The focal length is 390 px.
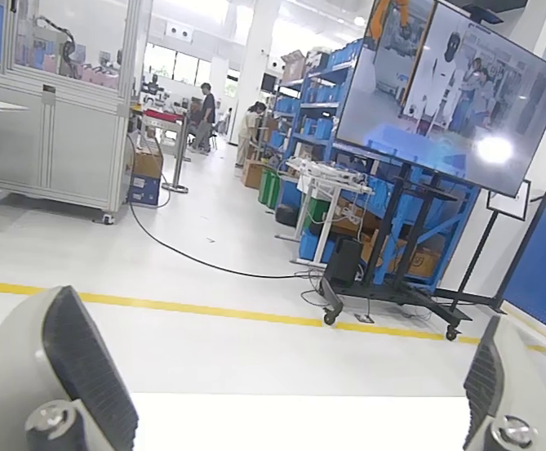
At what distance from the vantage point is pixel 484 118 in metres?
2.337

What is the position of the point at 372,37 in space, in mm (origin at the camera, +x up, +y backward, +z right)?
(926, -2092, 497)

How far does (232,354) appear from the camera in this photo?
1.702m

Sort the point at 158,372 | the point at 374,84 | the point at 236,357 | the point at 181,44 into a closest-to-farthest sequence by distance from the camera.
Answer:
1. the point at 158,372
2. the point at 236,357
3. the point at 374,84
4. the point at 181,44

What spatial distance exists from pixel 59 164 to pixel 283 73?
4.353 m

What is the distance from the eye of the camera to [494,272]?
3.332 m

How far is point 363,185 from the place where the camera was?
3266 millimetres

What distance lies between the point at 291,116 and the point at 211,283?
4333 mm

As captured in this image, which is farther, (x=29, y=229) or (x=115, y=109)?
(x=115, y=109)

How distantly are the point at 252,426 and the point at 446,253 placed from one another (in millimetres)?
2944

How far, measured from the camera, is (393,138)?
2.250m

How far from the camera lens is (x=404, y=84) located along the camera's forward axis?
2.182 m

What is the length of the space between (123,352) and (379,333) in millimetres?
1450

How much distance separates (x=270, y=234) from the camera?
385.1cm

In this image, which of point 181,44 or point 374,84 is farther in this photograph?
point 181,44

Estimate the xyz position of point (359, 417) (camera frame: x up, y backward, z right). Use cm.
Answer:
(-25.6, -48.4, 11.6)

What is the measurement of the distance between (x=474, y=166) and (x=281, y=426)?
7.879 feet

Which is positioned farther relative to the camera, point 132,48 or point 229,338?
point 132,48

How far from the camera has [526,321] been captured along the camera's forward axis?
3.205m

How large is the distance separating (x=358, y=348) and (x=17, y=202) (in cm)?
252.5

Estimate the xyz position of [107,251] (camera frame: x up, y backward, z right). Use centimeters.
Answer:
(-15.9, -246.7, -101.7)

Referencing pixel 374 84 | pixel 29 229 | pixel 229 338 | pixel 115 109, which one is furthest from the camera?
pixel 115 109

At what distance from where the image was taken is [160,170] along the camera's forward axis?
145.61 inches
